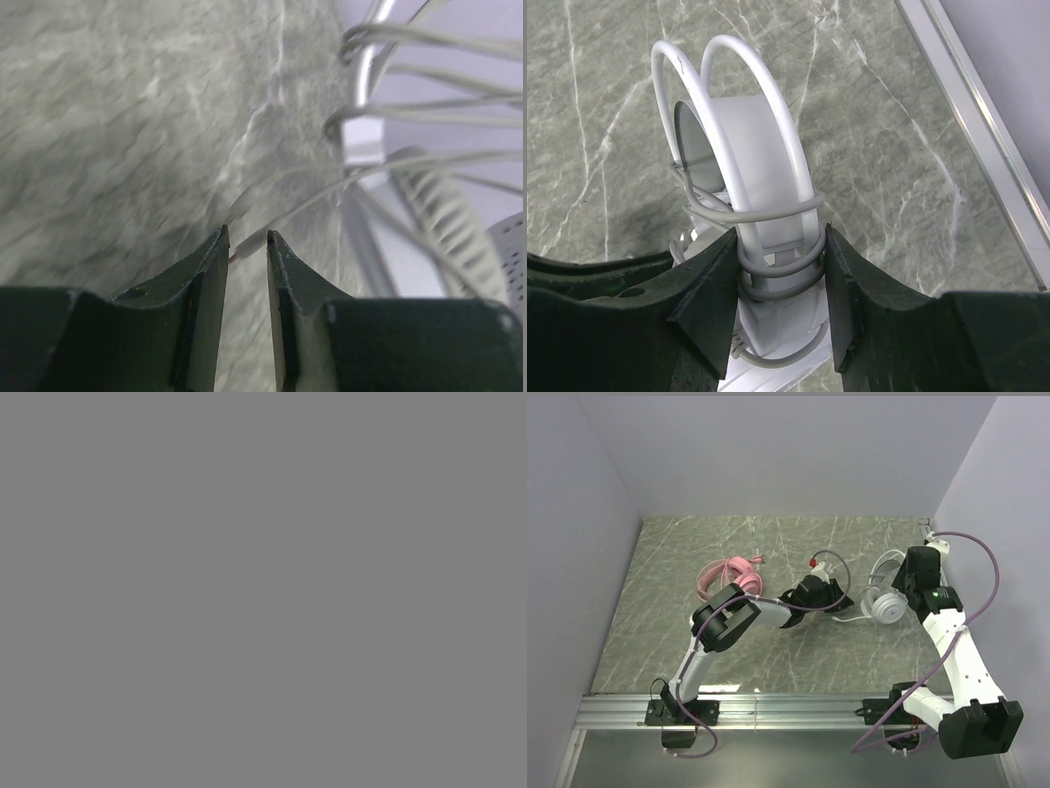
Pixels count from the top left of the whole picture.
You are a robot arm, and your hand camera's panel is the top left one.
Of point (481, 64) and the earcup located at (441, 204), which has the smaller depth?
earcup located at (441, 204)
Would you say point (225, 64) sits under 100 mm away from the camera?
no
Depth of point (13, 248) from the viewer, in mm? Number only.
117
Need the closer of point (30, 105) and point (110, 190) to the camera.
point (30, 105)
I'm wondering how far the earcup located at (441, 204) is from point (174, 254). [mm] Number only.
131
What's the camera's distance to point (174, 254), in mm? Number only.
171
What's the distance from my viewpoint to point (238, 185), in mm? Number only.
214
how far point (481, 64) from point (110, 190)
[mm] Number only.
440
